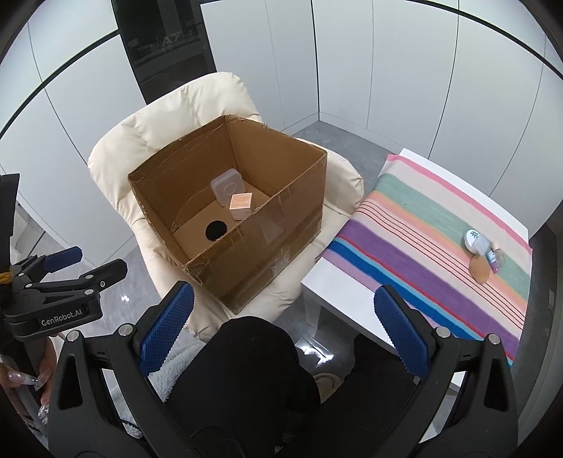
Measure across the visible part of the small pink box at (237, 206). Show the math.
Physical size ≈ 5.5 cm
Endpoints: (228, 206), (251, 207)
Size in the image = √((251 - 228)² + (207 - 206)²) = 23 px
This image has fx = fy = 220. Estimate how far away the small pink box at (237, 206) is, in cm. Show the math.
Depth = focal length × physical size / size in the image = 220 × 5.5 / 23 = 52.6 cm
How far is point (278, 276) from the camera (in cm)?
45.3
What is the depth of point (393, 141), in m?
1.212
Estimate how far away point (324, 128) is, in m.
1.515
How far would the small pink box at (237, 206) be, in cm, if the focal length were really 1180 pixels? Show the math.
Depth = focal length × physical size / size in the image = 1180 × 5.5 / 23 = 282.2 cm
